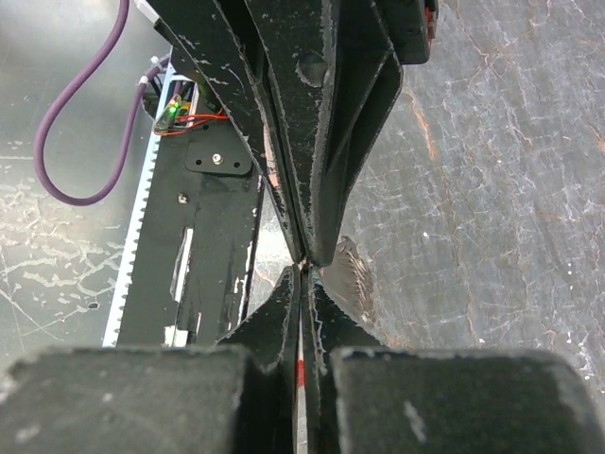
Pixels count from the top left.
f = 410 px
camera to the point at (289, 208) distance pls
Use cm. Approx. 13.8 cm
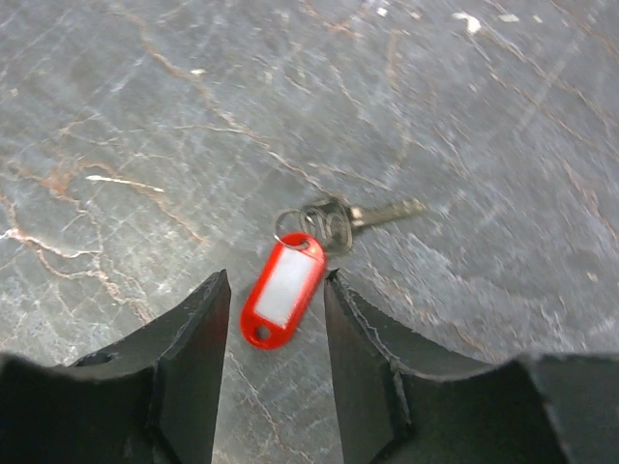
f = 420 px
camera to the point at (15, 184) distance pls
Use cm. Approx. 16.9 cm
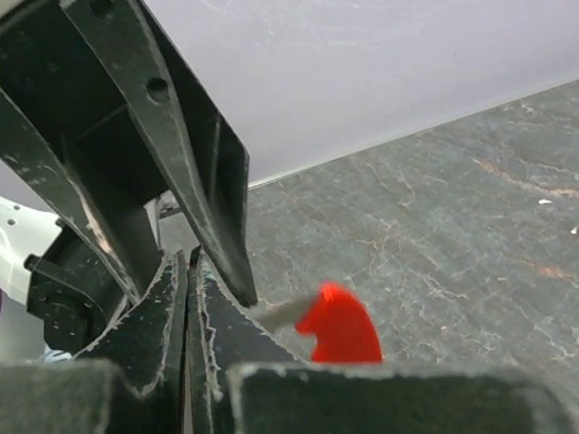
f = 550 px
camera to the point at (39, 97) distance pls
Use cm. Approx. 18.6 cm
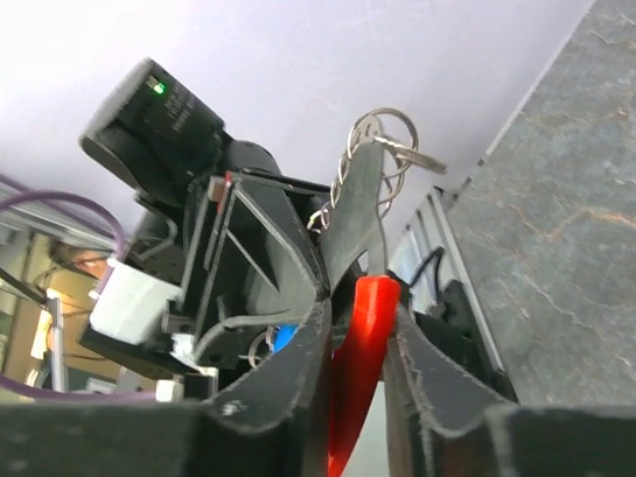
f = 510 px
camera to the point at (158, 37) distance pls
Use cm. Approx. 64.0 cm
